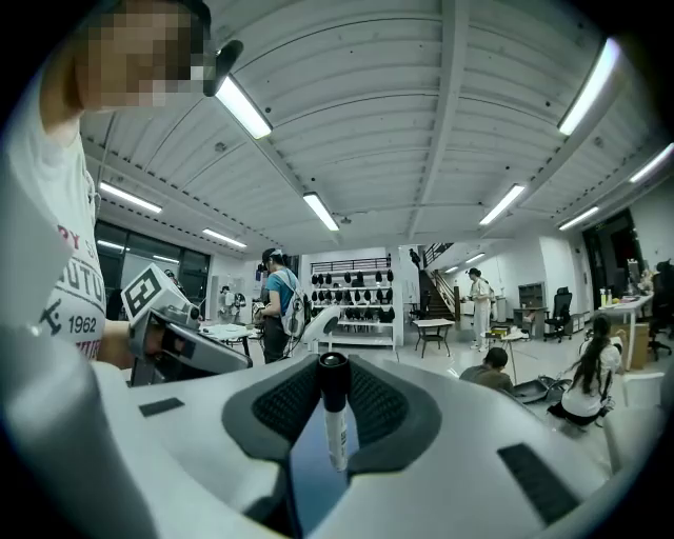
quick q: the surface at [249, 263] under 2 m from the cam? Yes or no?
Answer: no
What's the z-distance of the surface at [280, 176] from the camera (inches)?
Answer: 69.5 in
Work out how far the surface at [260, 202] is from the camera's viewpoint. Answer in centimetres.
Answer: 255.0 cm
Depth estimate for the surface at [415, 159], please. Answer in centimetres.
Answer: 167.7 cm
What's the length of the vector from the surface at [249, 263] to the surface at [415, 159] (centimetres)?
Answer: 524.6 cm
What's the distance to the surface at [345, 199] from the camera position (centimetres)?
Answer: 261.1 cm
